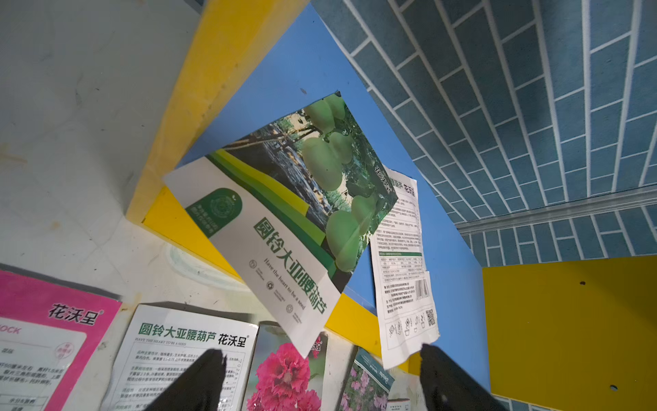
**The green gourd seed bag located at column 284, row 220 is the destination. Which way should the white printed bag located at column 405, row 266 be pushed: left or right?
[a] left
[b] right**
[a]

**Which is it for the white printed bag located at column 405, row 266 to reach the green gourd seed bag located at column 284, row 220: farther from the camera, or closer to it?
[a] closer
[b] farther**
[a]

